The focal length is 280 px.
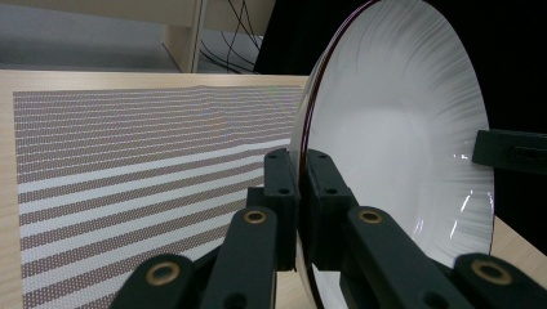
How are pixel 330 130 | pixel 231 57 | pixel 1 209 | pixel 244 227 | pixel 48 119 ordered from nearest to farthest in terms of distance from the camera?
1. pixel 244 227
2. pixel 330 130
3. pixel 1 209
4. pixel 48 119
5. pixel 231 57

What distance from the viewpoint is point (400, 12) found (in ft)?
0.486

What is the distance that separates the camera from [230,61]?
205.6 cm

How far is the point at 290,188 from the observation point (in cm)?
8.2

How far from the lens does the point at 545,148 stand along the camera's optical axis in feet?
0.551

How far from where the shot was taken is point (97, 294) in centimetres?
19.7

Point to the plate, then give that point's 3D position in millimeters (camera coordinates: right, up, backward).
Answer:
[400, 135], at (84, 13, -186)

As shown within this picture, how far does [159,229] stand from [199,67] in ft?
5.913

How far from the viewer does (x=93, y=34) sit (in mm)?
1829

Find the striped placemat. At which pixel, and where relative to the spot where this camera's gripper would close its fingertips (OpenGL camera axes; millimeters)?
[142,148], offset (-158, 14, -203)

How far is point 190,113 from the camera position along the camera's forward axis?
39.4 centimetres

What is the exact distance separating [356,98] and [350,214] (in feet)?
0.353

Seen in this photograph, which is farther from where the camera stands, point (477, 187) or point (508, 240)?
point (508, 240)

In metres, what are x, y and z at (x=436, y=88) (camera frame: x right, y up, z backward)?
(0.109, 0.045, -0.186)

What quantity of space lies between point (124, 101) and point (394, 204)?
13.86 inches

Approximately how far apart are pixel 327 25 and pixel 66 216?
1.383 metres

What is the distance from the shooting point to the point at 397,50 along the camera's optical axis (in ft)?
0.546

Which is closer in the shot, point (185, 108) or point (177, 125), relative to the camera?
point (177, 125)

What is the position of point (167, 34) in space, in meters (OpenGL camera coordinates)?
(-0.741, 0.842, -1.940)
